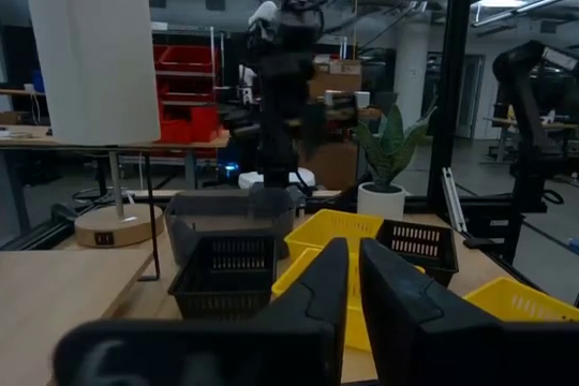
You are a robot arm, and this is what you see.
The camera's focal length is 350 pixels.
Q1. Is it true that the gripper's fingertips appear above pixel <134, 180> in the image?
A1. No.

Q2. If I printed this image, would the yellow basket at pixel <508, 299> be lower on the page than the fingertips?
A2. Yes.

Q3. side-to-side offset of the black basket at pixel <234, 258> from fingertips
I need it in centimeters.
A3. Left: 14.8 centimeters.

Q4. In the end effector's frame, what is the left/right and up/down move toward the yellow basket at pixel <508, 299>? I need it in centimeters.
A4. Right: 19.3 centimeters, then down: 18.5 centimeters.

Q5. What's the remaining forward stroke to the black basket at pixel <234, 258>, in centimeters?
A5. 35.2 centimeters.

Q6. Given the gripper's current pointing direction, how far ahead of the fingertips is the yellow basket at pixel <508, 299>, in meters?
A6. 0.227 meters.

